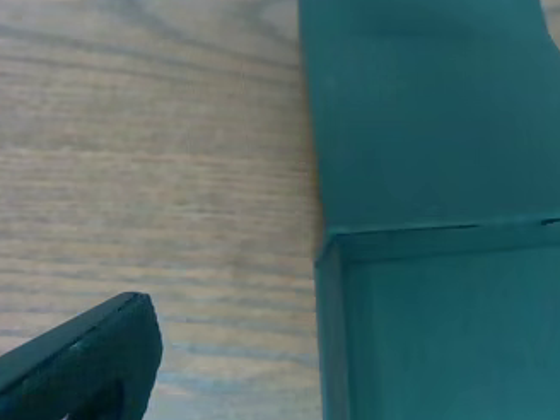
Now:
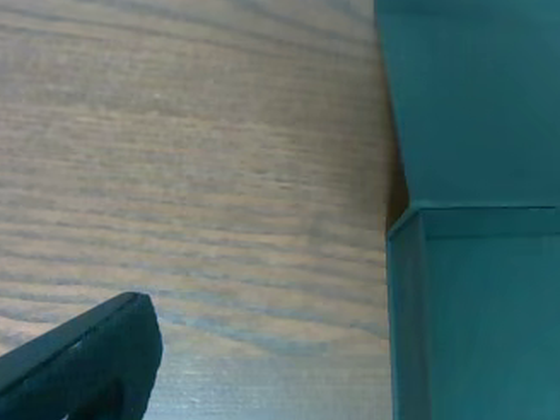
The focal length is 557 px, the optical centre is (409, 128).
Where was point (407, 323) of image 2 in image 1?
[332, 353]
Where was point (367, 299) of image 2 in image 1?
[296, 329]
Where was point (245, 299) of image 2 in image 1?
[165, 338]
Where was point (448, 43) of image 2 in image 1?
[373, 63]
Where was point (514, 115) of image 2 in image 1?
[438, 133]
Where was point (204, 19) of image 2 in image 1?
[120, 49]
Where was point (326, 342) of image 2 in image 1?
[253, 377]
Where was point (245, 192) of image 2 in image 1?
[165, 225]
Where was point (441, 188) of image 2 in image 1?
[358, 213]
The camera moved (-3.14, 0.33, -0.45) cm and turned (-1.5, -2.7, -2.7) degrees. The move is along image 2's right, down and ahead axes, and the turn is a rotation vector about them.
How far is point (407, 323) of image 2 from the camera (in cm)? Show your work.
Same point in image 1: (332, 353)
Lens distortion: small
With the camera's turn undone = (332, 353) rotated by (1.5, 2.7, 2.7) degrees = (349, 332)
Parallax in x = 349 − 407 = -58 px
Pixels from centre = 349 − 409 = -60 px
Depth = (focal length × move right − pixels from centre × move ahead) / parallax = (557 × (-3.14) − (-60) × (-0.45)) / (-58) = (-1748.98 − 27) / (-58) = -1775.98 / (-58) = 30.6 cm
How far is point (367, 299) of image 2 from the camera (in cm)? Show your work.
Same point in image 1: (296, 329)
Lens distortion: small
With the camera's turn undone = (296, 329) rotated by (1.5, 2.7, 2.7) degrees = (315, 306)
Parallax in x = 315 − 367 = -52 px
Pixels from centre = 315 − 409 = -94 px
Depth = (focal length × move right − pixels from centre × move ahead) / parallax = (557 × (-3.14) − (-94) × (-0.45)) / (-52) = (-1748.98 − 42.3) / (-52) = -1791.28 / (-52) = 34.4 cm
